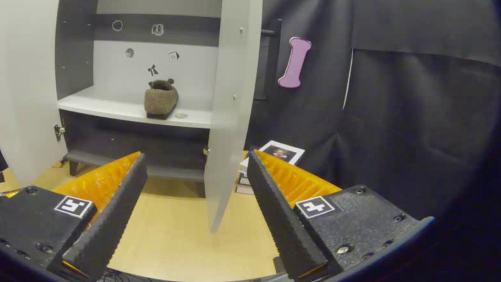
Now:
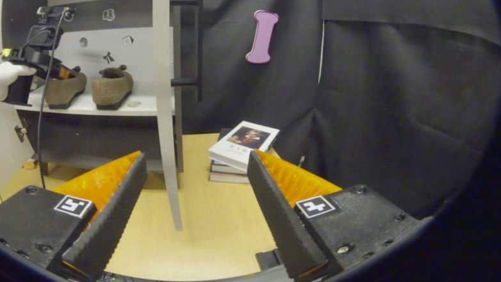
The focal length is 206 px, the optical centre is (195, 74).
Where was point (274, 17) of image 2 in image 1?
[307, 44]
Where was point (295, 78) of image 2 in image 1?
[322, 103]
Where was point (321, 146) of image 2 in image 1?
[338, 169]
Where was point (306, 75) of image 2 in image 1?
[332, 101]
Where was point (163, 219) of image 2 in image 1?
[191, 225]
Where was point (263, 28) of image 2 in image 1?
[296, 54]
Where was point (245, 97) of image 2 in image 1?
[275, 119]
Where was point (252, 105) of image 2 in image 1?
[280, 126]
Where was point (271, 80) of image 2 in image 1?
[300, 104]
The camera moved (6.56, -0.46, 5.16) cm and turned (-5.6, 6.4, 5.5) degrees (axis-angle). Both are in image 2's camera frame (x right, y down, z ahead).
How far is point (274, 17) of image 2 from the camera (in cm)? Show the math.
Match in image 1: (307, 44)
Lens distortion: too large to triangulate
Estimated depth ≈ 92.8 cm
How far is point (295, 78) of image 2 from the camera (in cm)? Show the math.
Match in image 1: (322, 103)
Lens distortion: too large to triangulate
Estimated depth ≈ 98.5 cm
